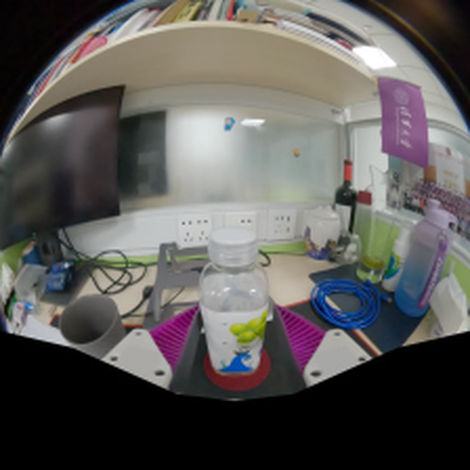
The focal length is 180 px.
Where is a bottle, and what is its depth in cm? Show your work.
Pixel: (236, 305)
Opposite edges: (199, 306), (266, 297)
Size in pixels = sqrt((266 - 199)**2 + (306 - 297)**2) = 68 px
Real size ~ 4.6 cm
Distance = focal length * real size / size in pixels = 180 * 4.6 / 68 = 12.2 cm
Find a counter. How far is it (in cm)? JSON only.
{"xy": [126, 294], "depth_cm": 32.8}
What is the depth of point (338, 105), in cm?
39.9
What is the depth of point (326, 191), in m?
0.510
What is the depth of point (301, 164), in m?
0.467
